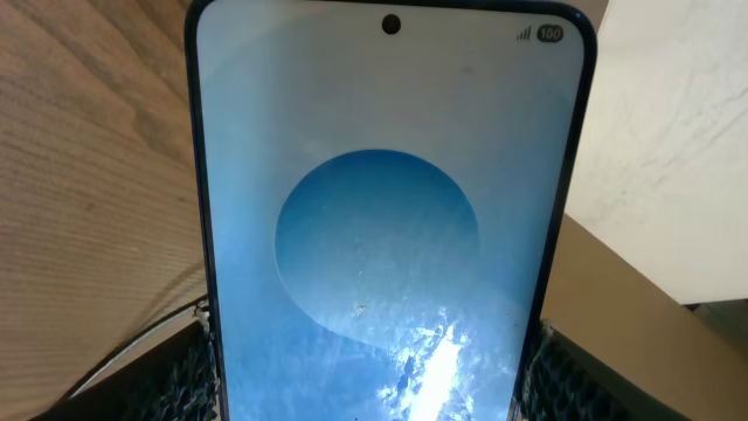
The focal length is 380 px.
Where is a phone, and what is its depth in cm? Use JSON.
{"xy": [388, 111], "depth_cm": 6.9}
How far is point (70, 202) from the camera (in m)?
0.151
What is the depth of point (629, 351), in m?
0.754
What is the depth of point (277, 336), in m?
0.083
